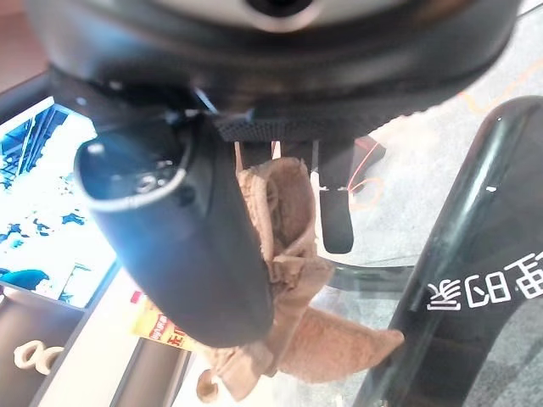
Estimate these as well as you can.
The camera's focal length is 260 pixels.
Given 10 cm, is point 250,119 nearer the camera than that?
(A) No (B) Yes
B
Camera-to-point 103,218 range?
(A) 5.4 cm (B) 1.8 cm (C) 1.0 cm (D) 3.1 cm
A
How much distance separates the camera from point 467,303?
(A) 11.8 cm (B) 17.4 cm
B
Order point 257,208 and point 191,218 by distance to the camera: which is closest?
(A) point 257,208 (B) point 191,218
B
what's the real distance point 219,297 to point 220,210
(A) 5.2 cm (B) 9.6 cm (C) 17.6 cm (D) 2.8 cm
D
distance camera point 219,297
(A) 7.5 cm (B) 10.6 cm
A
